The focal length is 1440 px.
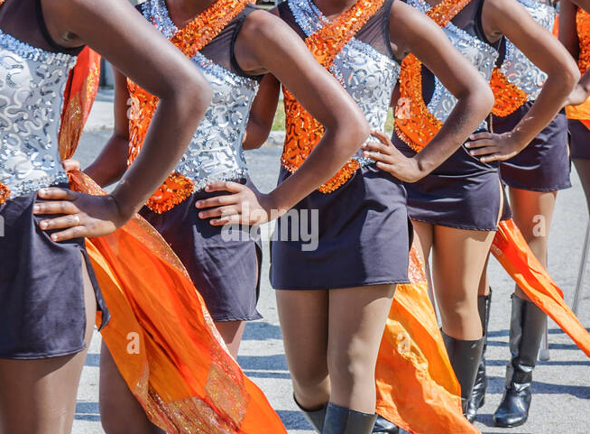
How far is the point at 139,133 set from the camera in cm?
393

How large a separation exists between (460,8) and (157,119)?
7.55ft

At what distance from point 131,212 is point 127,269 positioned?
0.37 metres

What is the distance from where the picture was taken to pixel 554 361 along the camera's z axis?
22.5 feet

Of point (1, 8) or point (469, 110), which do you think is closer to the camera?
point (1, 8)

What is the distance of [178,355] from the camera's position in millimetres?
3583

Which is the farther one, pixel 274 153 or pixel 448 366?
pixel 274 153

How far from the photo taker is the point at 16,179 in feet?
9.76

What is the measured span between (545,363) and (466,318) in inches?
62.6

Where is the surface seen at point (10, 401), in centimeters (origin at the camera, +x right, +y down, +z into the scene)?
(-60, 39, 300)

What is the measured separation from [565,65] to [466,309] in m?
0.96

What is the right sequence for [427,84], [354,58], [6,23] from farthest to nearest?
1. [427,84]
2. [354,58]
3. [6,23]

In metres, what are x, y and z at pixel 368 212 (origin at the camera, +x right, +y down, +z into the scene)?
(0.22, -0.01, 4.41)

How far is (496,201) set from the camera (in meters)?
5.28

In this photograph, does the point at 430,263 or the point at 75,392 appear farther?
the point at 430,263

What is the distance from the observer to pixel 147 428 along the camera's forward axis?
12.8ft

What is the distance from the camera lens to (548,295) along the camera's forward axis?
19.0 ft

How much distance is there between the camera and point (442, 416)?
481 cm

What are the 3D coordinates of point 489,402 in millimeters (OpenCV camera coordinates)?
(827, 790, 6120)

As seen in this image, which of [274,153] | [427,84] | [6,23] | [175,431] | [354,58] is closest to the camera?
[6,23]

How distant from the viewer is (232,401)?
12.0 ft

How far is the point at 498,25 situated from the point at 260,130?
117cm

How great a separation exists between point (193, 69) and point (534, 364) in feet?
10.8
